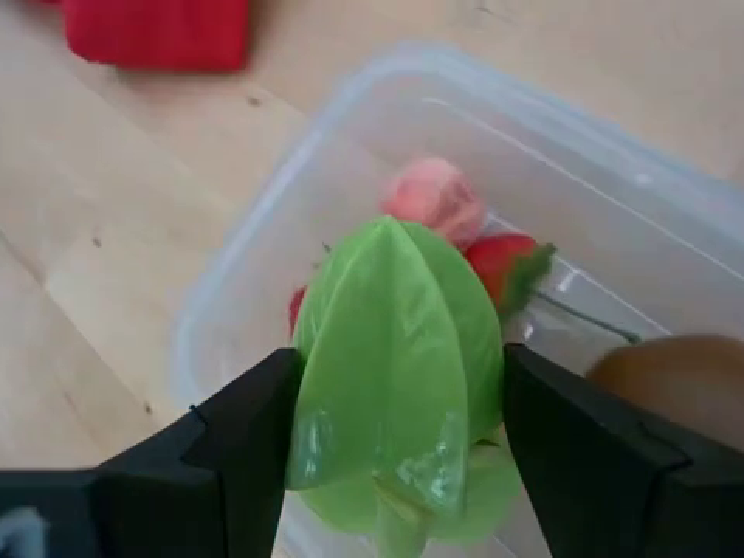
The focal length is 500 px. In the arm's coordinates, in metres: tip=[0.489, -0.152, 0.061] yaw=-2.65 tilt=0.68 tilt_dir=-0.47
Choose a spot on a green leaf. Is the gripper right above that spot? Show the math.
Green leaf: at (524, 279)
Going straight down, the gripper lands at: (396, 366)
Offset right in the image: about 0.024 m
Offset up in the image: about 0.027 m
Image right, in the arm's axes = (cos(yaw), sin(yaw)) = (cos(-2.65), sin(-2.65)) = (-0.882, -0.472)
Image up, in the arm's axes = (-sin(yaw), cos(yaw)) = (0.472, -0.882)
Move = offset right * image right + offset up * image up = 0.024 * (-0.882, -0.472) + 0.027 * (0.472, -0.882) = (-0.008, -0.035) m
Goal = tip + move = (0.489, -0.152) + (-0.008, -0.035) = (0.481, -0.187) m
Distance to move = sqrt((-0.008)^2 + (-0.035)^2) = 0.036 m
Lined up (within 0.02 m)? 0.036 >= 0.02, so no
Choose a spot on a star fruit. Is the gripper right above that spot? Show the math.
Star fruit: at (397, 372)
Going straight down, the gripper lands at: (396, 366)
Offset right in the image: about 0.006 m
Offset up in the image: about -0.001 m
Image right, in the arm's axes = (cos(yaw), sin(yaw)) = (cos(-2.65), sin(-2.65)) = (-0.882, -0.472)
Image up, in the arm's axes = (-sin(yaw), cos(yaw)) = (0.472, -0.882)
Move = offset right * image right + offset up * image up = 0.006 * (-0.882, -0.472) + (-0.001) * (0.472, -0.882) = (-0.006, -0.002) m
Goal = tip + move = (0.489, -0.152) + (-0.006, -0.002) = (0.483, -0.154) m
Distance to move = sqrt((-0.006)^2 + (-0.002)^2) = 0.006 m
Lined up (within 0.02 m)? 0.006 < 0.02, so yes
